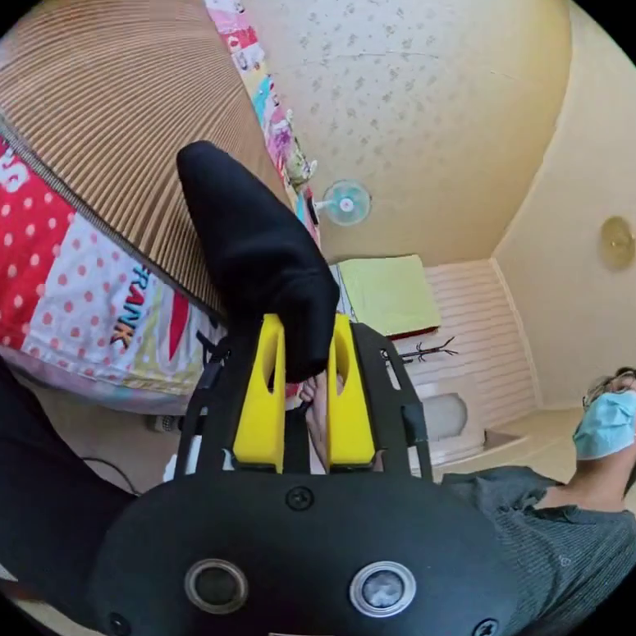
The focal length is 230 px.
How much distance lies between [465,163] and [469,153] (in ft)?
0.328

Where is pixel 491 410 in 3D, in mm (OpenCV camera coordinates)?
(1753, 926, 1856)

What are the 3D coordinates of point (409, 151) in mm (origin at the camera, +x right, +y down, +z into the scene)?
(656, -1181, 1332)

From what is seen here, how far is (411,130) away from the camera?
1183 mm

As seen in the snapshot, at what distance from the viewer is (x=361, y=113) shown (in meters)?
1.089

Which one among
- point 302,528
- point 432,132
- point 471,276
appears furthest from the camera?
point 471,276

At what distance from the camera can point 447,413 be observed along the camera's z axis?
1.929 metres

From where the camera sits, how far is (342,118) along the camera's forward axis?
3.665ft

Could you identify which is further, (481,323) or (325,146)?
(481,323)

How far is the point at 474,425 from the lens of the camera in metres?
1.852

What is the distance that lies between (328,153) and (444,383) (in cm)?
219.3

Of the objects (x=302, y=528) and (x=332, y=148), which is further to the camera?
(x=332, y=148)

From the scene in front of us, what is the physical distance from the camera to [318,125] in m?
1.147

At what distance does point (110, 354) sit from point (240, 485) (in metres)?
0.190

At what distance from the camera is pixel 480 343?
6.846 feet

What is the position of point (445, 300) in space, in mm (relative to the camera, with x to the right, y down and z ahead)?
(1359, -183, 2271)

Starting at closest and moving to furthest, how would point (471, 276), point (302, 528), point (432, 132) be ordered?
point (302, 528), point (432, 132), point (471, 276)

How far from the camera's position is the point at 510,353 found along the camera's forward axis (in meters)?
2.011

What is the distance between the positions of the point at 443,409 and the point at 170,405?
91.33 inches

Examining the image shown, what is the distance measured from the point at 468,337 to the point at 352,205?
176.9 cm

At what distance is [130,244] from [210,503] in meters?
0.222

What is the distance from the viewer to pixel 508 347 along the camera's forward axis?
6.679ft

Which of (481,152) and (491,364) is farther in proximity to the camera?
(491,364)
